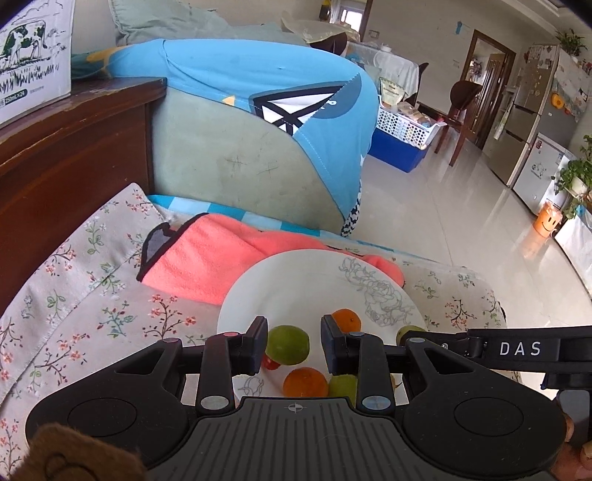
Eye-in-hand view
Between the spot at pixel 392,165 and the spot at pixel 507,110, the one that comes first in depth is the spot at pixel 392,165.
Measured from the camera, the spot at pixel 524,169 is 202 centimeters away.
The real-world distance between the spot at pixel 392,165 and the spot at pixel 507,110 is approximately 237 centimeters.
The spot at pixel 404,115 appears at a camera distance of 138 centimeters.
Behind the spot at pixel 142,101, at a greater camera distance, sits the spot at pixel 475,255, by 81 centimeters.
